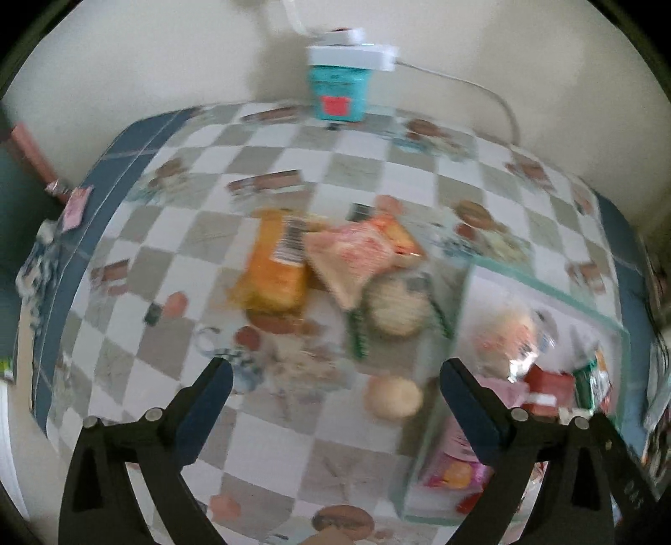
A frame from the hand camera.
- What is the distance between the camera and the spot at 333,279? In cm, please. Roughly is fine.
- Roughly 19 cm from the viewpoint.
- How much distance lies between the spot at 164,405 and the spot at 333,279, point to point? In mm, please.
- They're about 200 mm apart.
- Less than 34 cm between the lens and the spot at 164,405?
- yes
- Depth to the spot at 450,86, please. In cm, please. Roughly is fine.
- The camera is 28 cm from the spot at 450,86.
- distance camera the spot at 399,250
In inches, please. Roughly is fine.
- Maybe 8 in.
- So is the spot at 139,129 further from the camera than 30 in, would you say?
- no
